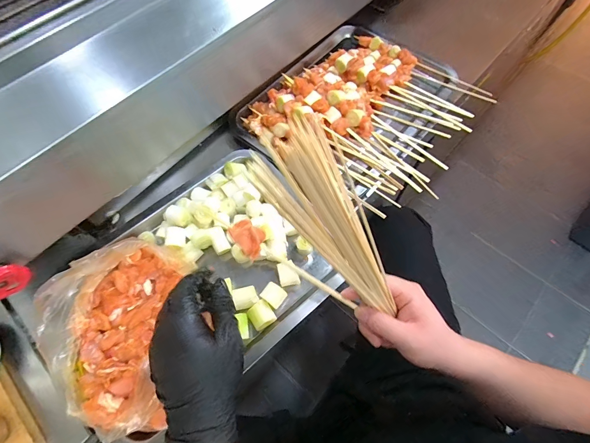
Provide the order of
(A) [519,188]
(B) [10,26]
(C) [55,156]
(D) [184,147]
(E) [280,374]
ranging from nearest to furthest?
(B) [10,26] → (C) [55,156] → (D) [184,147] → (E) [280,374] → (A) [519,188]

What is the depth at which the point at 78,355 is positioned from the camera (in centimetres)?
35.2

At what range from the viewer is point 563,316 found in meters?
1.091

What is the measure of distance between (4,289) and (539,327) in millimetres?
1509

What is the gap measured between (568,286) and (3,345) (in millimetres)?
1629

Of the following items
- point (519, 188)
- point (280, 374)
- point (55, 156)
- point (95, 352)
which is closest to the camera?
point (95, 352)

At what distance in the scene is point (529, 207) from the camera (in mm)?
1311

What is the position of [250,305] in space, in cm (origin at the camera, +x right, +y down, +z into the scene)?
(-5.5, 10.4, 38.2)

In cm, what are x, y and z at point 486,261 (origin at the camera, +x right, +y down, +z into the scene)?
(75.1, 15.8, 120.1)

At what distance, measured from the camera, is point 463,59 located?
2.783 ft

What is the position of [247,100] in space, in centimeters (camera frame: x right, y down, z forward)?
(-7.6, -19.4, 49.5)

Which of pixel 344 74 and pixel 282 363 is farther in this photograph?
pixel 282 363

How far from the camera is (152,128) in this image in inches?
18.86

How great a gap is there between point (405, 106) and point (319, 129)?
0.613 ft

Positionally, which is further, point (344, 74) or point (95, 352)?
point (344, 74)

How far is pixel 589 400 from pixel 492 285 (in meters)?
1.001

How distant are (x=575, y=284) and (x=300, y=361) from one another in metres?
1.073

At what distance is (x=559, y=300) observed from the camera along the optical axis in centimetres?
108.6

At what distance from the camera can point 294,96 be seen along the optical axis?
18.86 inches

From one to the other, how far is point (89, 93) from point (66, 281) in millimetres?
256

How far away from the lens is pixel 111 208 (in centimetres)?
45.7

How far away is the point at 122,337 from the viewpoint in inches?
14.55

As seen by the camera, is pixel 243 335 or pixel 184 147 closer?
pixel 243 335
